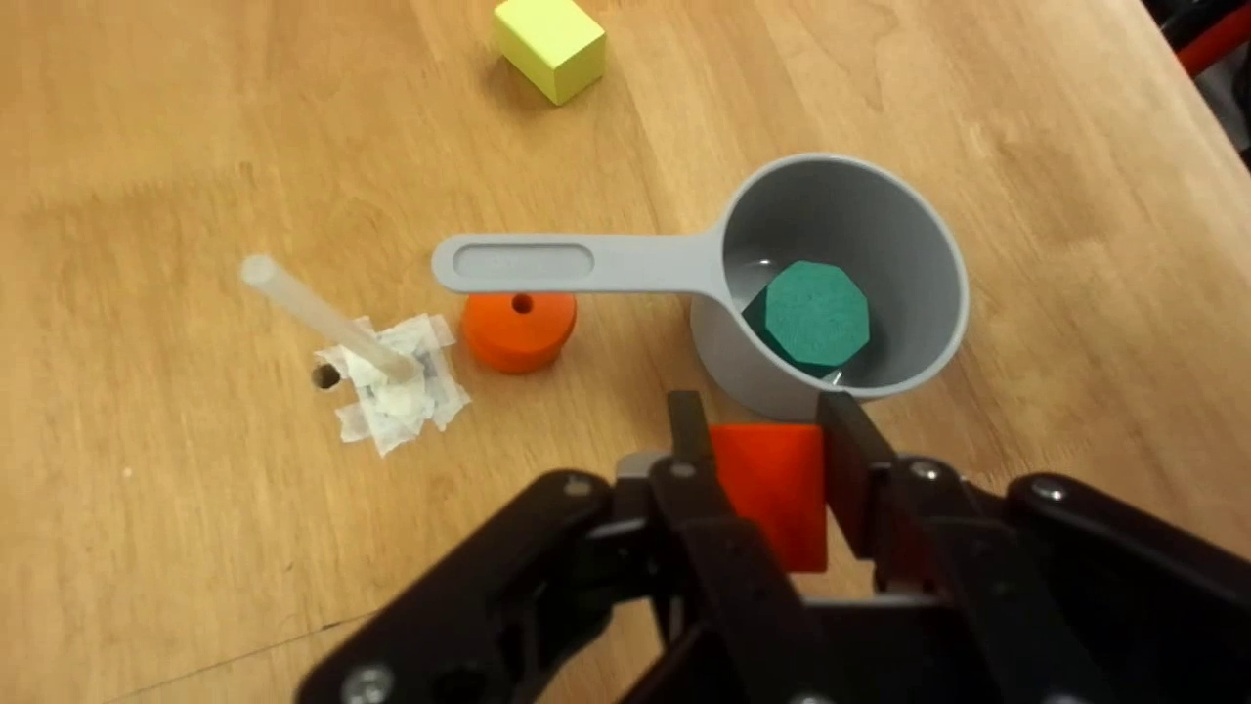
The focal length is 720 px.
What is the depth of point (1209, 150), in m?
0.362
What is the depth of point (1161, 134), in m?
0.359
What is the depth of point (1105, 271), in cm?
32.4
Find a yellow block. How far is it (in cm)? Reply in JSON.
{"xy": [549, 35], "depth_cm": 27.3}
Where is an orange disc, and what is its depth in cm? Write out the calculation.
Position in the image: (514, 324)
Edges: (462, 333), (571, 333)
Size in pixels = 571 - 462 = 109 px
Physical size ~ 3.8 cm
Distance from the camera = focal length * physical size / size in pixels = 720 * 3.8 / 109 = 25.1 cm
